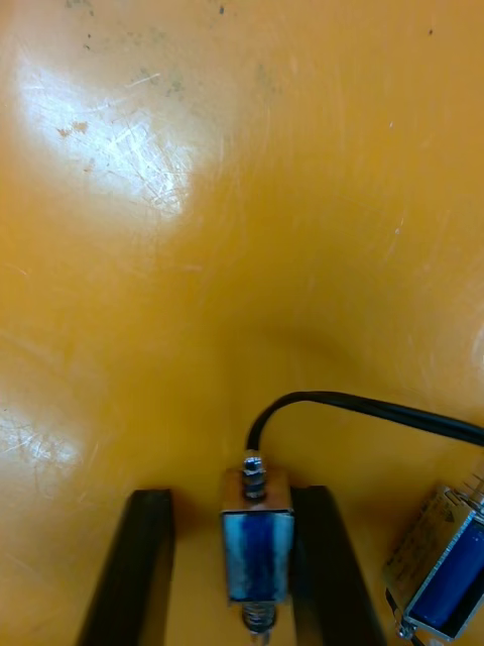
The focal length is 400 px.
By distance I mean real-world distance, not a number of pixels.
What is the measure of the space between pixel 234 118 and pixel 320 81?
0.019 metres

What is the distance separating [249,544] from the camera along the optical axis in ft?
0.285

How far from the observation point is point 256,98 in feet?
0.269

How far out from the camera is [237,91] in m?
0.082

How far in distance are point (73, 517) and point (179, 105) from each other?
102 mm

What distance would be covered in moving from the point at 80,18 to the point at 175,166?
0.033m

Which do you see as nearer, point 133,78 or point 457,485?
point 133,78

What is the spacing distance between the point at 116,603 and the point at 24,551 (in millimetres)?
50

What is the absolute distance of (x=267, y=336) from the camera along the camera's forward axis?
92 mm

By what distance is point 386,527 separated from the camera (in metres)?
0.104

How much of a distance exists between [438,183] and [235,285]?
0.164 feet

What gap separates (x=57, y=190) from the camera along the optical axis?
0.278 ft

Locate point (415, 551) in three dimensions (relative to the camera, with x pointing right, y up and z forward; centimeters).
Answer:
(4.6, -5.9, 9.7)

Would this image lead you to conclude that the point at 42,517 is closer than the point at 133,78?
No

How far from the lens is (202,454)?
9.8 cm

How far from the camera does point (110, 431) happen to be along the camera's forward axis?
96 millimetres

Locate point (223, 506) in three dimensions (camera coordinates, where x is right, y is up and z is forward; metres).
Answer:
(-0.002, -0.043, 0.088)

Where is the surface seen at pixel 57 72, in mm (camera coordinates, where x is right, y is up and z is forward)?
(-36, 49, 80)

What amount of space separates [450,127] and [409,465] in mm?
80

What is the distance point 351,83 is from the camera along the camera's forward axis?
0.269 feet
